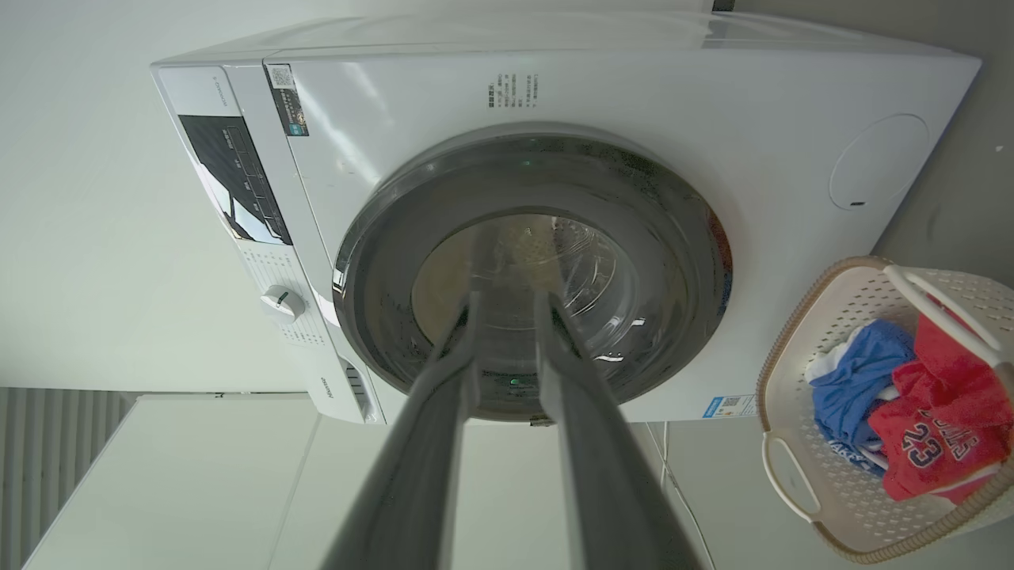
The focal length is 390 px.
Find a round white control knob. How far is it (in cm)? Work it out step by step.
Location: (283, 305)
Opposite edges: (266, 291), (296, 317)
Size in pixels = √((296 - 266)² + (317 - 291)²) = 40 px
Actual size ≈ 5.2 cm
Distance from the camera = focal length · actual size / size in pixels = 390 · 5.2 / 40 = 50.7 cm
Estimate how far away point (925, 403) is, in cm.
37.4
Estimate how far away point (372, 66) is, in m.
0.351
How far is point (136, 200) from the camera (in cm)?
104.9
